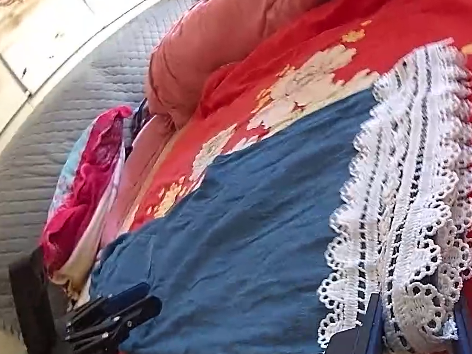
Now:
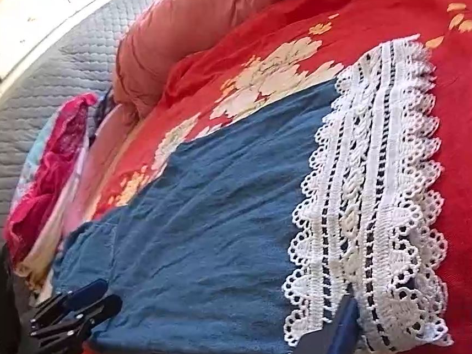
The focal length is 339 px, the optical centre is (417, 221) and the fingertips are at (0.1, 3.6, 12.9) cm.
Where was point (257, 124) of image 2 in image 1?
[295, 136]
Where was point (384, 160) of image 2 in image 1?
[421, 164]
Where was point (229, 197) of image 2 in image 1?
[270, 212]
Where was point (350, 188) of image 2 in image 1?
[387, 192]
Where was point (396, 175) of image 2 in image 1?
[431, 178]
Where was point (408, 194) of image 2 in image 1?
[440, 195]
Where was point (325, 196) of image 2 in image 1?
[364, 202]
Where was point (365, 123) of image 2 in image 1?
[403, 129]
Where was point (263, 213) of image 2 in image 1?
[302, 220]
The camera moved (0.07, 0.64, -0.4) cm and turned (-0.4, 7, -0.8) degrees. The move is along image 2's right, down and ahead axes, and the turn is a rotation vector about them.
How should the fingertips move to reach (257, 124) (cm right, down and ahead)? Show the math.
Match in image 1: (295, 136)
Lens distortion: too large to triangulate
Depth ≈ 25.1 cm
Right of the camera ≈ -13.3 cm
Down from the camera ≈ -8.1 cm
Offset = (right, down, depth) − fingertips = (-13.3, -8.1, 25.1) − (0.1, 3.6, 12.9) = (-13.4, -11.7, 12.2) cm
Would the fingertips close on that exact spot? no
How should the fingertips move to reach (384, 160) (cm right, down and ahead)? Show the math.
Match in image 1: (421, 164)
Lens distortion: small
With the camera's turn undone = (421, 164) rotated by (0.4, -7, 0.8) degrees = (380, 161)
Disparity in x = 380 − 384 = -4 px, too small to triangulate
Depth ≈ 15.3 cm
Right of the camera = (x − centre x) × depth ÷ focal length = (384 − 417) × 15.3 ÷ 339 = -1.5 cm
Down from the camera = (y − centre y) × depth ÷ focal length = (160 − 221) × 15.3 ÷ 339 = -2.8 cm
Offset = (right, down, depth) − fingertips = (-1.5, -2.8, 15.3) − (0.1, 3.6, 12.9) = (-1.6, -6.4, 2.4) cm
Would the fingertips close on that exact spot? no
